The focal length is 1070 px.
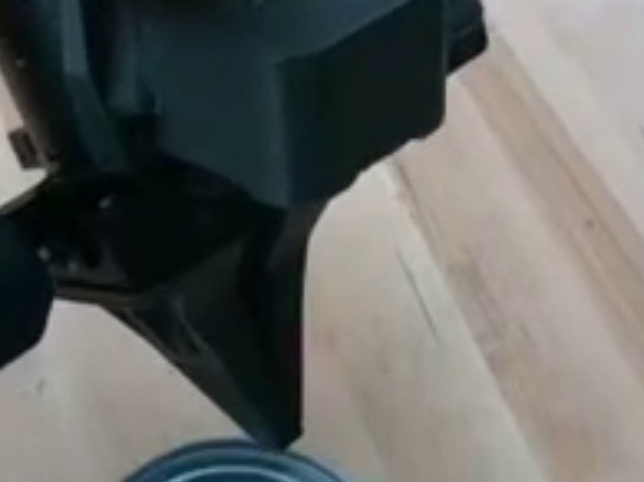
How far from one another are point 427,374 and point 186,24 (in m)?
0.185

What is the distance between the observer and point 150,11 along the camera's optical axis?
8.35 inches

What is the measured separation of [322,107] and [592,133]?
25.9cm

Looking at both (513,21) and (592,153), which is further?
(513,21)

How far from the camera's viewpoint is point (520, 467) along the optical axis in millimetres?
339

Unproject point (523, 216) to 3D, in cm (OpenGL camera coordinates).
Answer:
(7.0, 0.8, -40.3)

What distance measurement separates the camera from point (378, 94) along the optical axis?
20.3 centimetres

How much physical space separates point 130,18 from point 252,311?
89 millimetres

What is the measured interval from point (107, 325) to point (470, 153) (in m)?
0.154

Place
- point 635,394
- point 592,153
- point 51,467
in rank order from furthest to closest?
point 592,153 → point 635,394 → point 51,467

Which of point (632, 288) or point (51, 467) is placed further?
point (632, 288)

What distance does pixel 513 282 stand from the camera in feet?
1.260

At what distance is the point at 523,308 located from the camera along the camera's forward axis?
37.7 cm

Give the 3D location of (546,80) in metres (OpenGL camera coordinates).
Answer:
(0.085, 0.062, -0.448)

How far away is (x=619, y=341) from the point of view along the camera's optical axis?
372mm

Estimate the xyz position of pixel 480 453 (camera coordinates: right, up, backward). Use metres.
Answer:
(0.048, -0.067, -0.341)

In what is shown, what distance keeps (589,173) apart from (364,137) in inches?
9.12

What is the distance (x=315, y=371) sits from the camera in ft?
1.164

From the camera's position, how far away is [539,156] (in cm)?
42.2

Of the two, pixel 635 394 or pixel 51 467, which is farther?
pixel 635 394

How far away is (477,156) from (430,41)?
0.214 meters

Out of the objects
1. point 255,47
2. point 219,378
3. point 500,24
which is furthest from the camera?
point 500,24

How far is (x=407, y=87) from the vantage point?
8.20 inches
